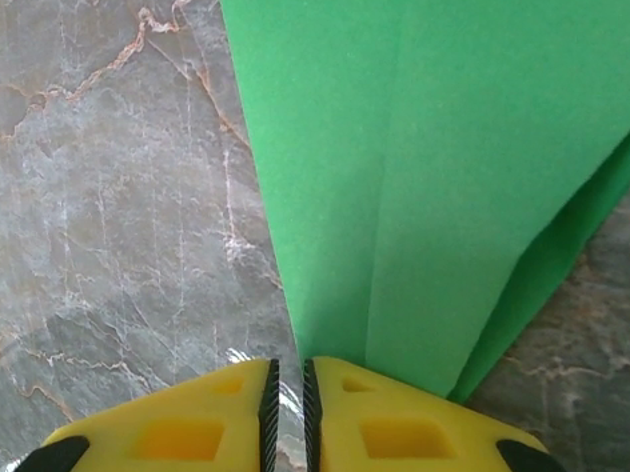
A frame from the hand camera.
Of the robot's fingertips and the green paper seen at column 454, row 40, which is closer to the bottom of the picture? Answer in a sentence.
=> The robot's fingertips are closer to the bottom edge than the green paper seen at column 454, row 40.
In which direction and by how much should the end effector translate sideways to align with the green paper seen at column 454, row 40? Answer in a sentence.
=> Centering the tool tip on the green paper seen at column 454, row 40 calls for a sideways translation of 2.1 cm right.
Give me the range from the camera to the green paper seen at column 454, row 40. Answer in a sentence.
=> Seen from the camera, the green paper seen at column 454, row 40 lies at a depth of 7.0 cm.
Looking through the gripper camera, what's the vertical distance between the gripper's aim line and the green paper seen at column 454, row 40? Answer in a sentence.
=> In the wrist camera image, the vertical offset of the green paper seen at column 454, row 40 from the gripper's pointing line is 5.9 cm up.
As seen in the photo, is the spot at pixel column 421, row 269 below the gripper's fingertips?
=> No.
